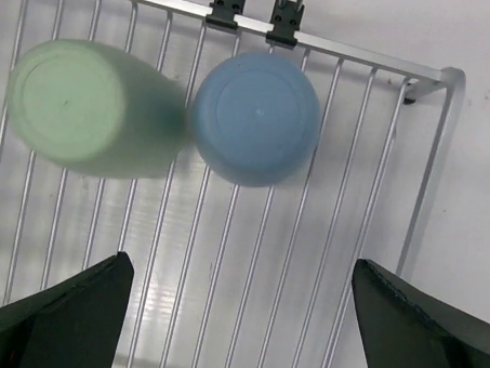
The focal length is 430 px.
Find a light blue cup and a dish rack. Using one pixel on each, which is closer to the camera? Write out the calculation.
Light blue cup: at (255, 107), depth ≈ 18.4 cm
Dish rack: at (239, 367), depth ≈ 36.0 cm
Compare the depths: 18.4 < 36.0
Closer: light blue cup
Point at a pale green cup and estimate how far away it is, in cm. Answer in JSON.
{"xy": [92, 107], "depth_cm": 18.2}
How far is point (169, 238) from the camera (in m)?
0.344
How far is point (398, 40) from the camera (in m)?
0.331
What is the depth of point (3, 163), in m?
0.331
